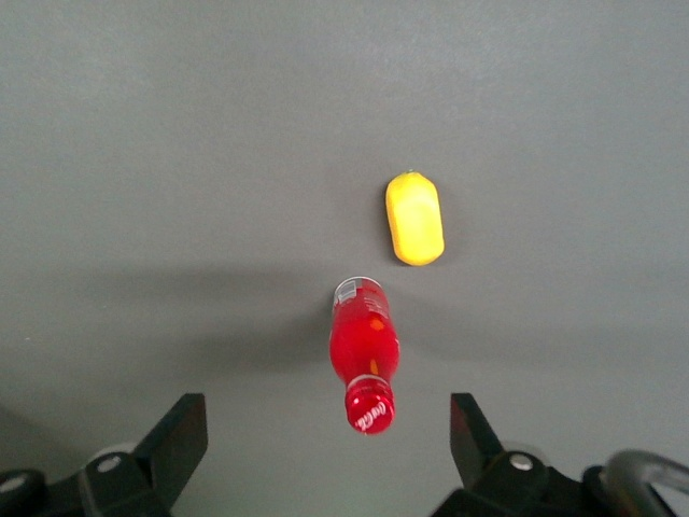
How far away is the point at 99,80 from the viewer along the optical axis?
13.89 inches

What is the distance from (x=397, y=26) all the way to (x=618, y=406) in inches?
17.57

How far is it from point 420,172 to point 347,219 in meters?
0.079

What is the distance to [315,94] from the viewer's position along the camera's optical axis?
360 mm

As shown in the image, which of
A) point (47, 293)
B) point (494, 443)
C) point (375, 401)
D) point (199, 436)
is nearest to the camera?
point (494, 443)

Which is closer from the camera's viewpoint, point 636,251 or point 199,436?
point 199,436

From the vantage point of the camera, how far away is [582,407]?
44.4cm

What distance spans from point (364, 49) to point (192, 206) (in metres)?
0.207

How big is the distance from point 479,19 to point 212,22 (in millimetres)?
225

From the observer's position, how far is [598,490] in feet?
0.283

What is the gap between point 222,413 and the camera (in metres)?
0.434

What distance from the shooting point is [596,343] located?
0.425 metres

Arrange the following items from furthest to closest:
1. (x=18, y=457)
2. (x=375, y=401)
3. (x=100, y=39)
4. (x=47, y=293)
(x=18, y=457), (x=47, y=293), (x=100, y=39), (x=375, y=401)

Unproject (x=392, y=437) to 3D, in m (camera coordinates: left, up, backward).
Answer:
(-0.046, -0.194, -0.447)

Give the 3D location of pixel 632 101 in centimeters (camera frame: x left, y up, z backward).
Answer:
(-25.3, 14.1, -36.8)

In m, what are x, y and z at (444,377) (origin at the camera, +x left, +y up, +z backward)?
(-0.098, -0.124, -0.430)

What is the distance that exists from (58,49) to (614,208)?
1.690ft

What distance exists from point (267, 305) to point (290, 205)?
0.332 feet

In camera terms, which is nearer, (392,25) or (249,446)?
(392,25)

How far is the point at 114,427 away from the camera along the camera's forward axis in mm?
435

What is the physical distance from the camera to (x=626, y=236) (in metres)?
0.399

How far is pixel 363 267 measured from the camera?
0.399 meters

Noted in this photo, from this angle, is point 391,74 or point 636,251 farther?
point 636,251
